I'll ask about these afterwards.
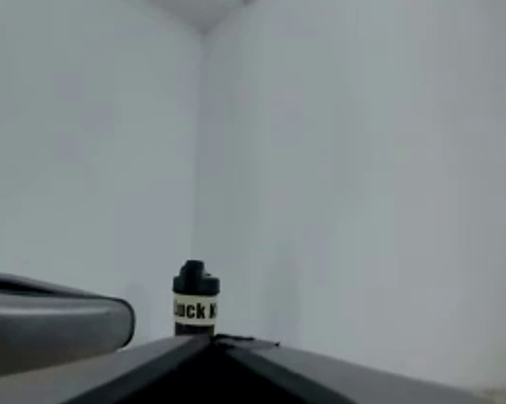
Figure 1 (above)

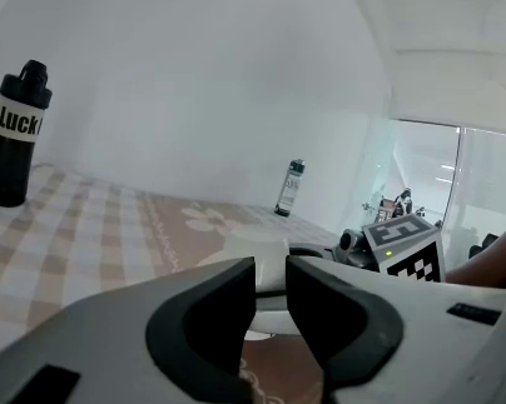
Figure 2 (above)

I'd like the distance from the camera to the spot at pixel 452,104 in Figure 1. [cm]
about 47.8 cm
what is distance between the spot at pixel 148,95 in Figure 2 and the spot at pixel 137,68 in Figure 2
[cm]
about 8.2 cm
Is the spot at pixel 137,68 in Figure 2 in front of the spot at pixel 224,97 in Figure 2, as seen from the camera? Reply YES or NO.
YES
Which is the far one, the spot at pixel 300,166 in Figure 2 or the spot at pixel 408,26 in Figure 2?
the spot at pixel 408,26 in Figure 2
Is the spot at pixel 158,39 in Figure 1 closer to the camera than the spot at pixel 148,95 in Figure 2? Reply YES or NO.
NO
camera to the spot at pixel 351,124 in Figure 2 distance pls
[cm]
about 109.1 cm
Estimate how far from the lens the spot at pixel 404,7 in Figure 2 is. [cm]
about 77.2 cm
